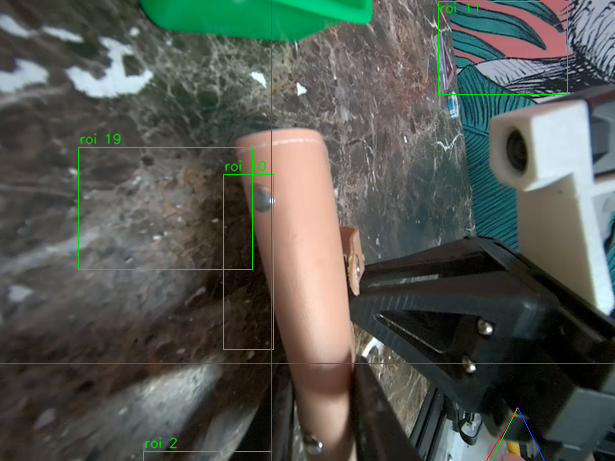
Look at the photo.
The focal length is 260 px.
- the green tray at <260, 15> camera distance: 3 inches
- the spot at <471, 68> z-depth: 20 inches
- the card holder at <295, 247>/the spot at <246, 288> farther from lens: The spot at <246, 288>
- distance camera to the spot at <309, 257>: 3 inches
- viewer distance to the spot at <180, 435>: 3 inches
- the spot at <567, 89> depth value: 17 inches
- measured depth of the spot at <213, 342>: 4 inches
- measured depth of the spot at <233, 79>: 4 inches
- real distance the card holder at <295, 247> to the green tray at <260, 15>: 3 inches
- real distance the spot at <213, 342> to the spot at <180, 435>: 1 inch
